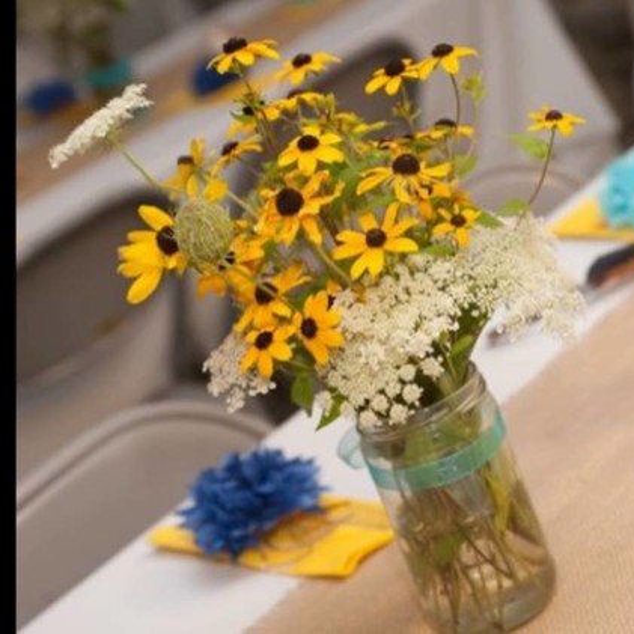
Is the teal ribbon on jar seen at (429, 469) out past 4 feet from the camera? True or false?
True
camera to the yellow paper napkin seen at (304, 541) distance pls
(in feet) Leave out the unit.
5.5
Would you say the point at (616, 211) is behind the point at (441, 368), depth-wise, from the camera's view? True or false?
True
From where the camera sits, does the point at (222, 434) lie nearer than the point at (71, 279)? True or false?
True
how far between the teal ribbon on jar seen at (429, 469) and the yellow paper napkin seen at (304, 541)
(in feet) Leave out the unit.
0.8
